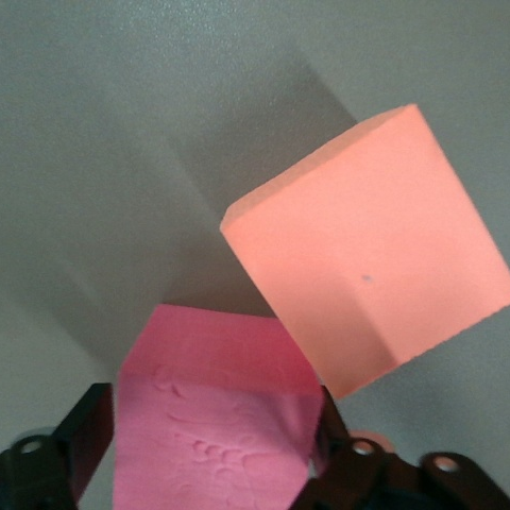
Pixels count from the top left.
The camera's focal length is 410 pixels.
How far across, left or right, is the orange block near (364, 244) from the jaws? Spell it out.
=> Four centimetres to the right
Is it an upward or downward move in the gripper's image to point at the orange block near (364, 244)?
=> Up
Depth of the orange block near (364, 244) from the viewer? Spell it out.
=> Eleven centimetres
